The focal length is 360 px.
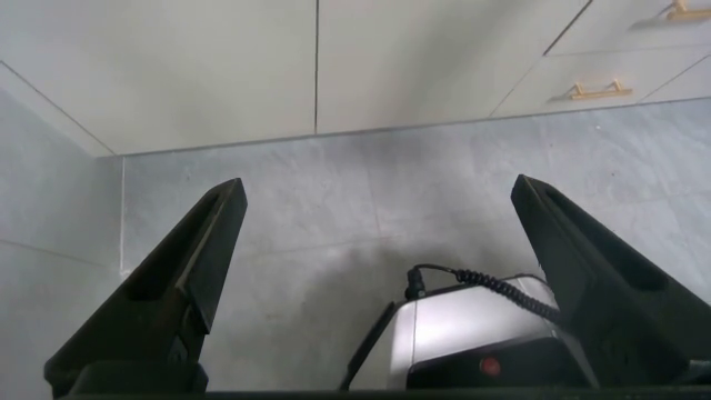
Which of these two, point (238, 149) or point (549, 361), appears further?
point (238, 149)

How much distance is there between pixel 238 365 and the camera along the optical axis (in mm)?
728

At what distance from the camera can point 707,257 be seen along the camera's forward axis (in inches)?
36.16

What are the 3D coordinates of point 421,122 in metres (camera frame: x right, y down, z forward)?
(0.145, -0.183, 0.816)

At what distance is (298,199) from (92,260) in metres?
0.422

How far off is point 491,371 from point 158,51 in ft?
2.158

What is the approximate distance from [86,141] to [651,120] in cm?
140.8

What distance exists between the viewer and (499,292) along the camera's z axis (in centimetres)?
55.8

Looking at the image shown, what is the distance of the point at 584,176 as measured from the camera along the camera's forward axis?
95.8 centimetres

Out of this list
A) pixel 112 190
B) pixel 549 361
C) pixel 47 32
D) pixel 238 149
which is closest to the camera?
pixel 47 32

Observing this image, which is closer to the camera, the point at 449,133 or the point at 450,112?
the point at 450,112

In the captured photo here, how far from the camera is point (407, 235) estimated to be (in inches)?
33.71

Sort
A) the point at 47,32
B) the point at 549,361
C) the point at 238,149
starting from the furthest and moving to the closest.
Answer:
1. the point at 238,149
2. the point at 549,361
3. the point at 47,32

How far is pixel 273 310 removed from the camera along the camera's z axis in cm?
77.1

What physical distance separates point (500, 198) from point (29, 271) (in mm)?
935

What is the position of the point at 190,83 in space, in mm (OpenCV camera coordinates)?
(-256, -184, 549)

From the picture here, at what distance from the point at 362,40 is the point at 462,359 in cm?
50.2

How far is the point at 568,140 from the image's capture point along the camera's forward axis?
0.987 meters

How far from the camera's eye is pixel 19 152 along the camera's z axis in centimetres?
50.6

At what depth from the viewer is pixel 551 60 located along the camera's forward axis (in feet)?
2.197

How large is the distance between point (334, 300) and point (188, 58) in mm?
541

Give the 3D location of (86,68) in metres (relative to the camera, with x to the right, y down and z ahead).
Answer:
(-0.366, -0.183, 0.477)

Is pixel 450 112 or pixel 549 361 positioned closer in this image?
pixel 549 361
